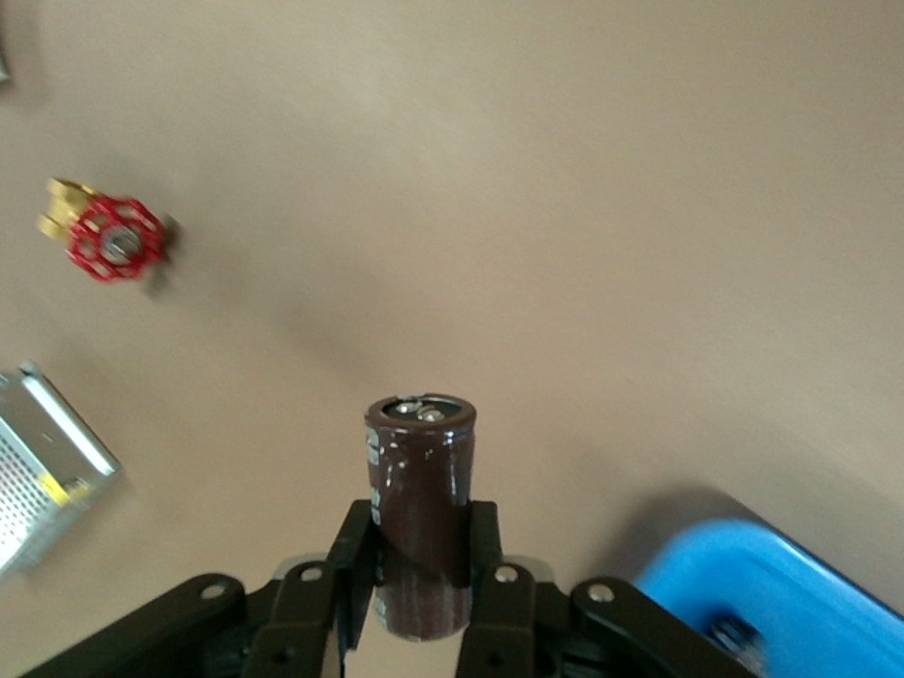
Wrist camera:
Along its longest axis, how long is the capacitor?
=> about 66 mm
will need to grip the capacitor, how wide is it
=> about 26 mm
